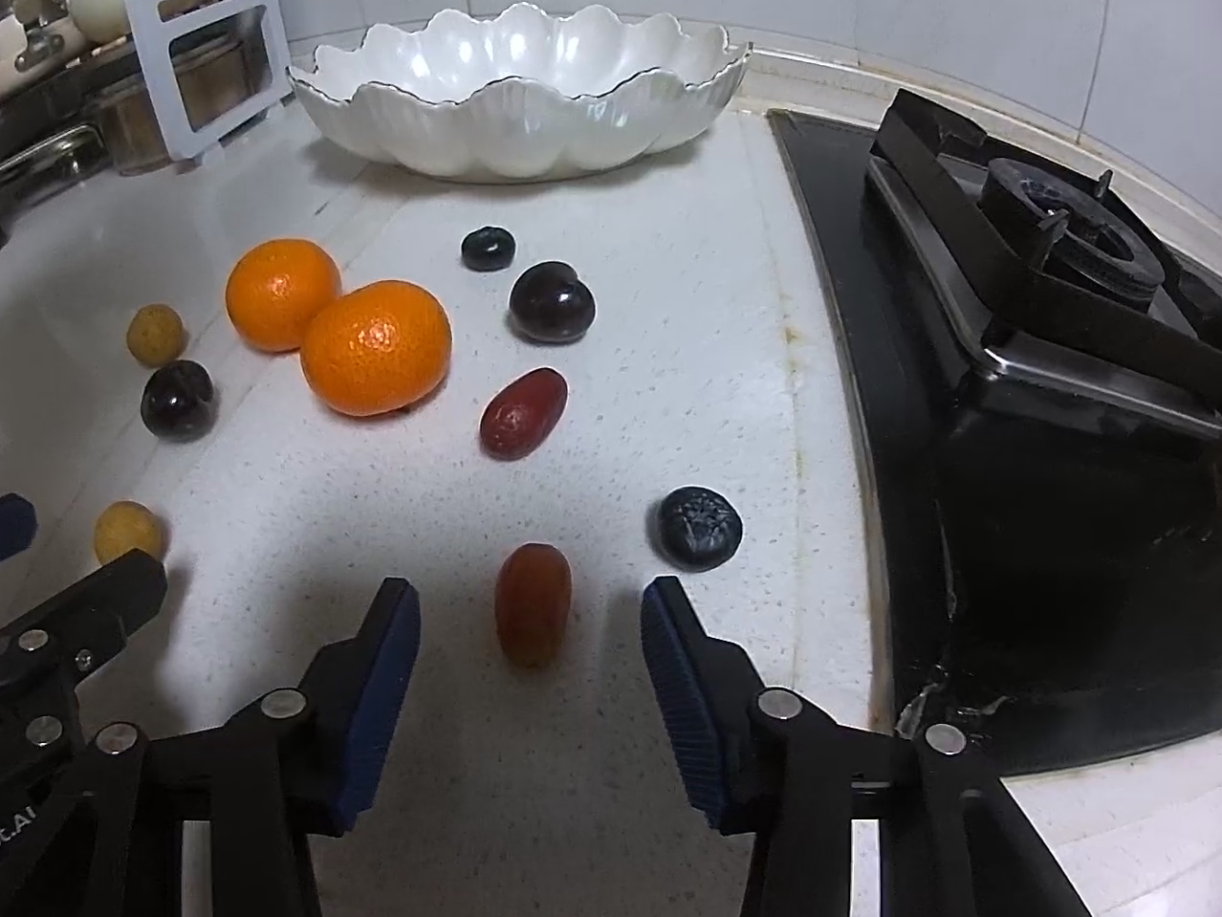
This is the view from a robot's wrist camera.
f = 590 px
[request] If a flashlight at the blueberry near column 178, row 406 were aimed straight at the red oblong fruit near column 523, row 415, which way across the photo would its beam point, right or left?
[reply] right
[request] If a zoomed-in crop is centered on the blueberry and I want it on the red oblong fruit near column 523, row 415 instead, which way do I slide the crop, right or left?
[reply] right
